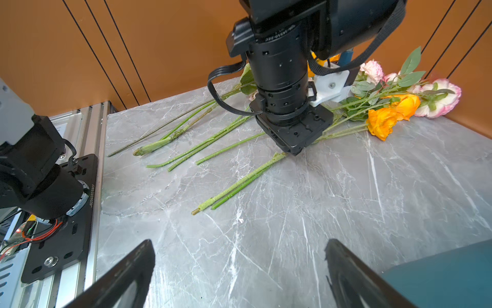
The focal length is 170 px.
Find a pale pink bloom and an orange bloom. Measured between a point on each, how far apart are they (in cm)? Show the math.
Pale pink bloom: pixel (444, 105), depth ≈ 35.5 cm
Orange bloom: pixel (383, 119), depth ≈ 33.2 cm
Offset in the image plane ≈ 14.9 cm
Depth offset = 35.5 - 33.2 = 2.3 cm
Total distance = √(offset in the image plane² + depth offset²) = √(14.9² + 2.3²) = 15.1 cm
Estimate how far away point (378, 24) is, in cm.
14.0
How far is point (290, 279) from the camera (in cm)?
21.0
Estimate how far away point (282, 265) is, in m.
0.220
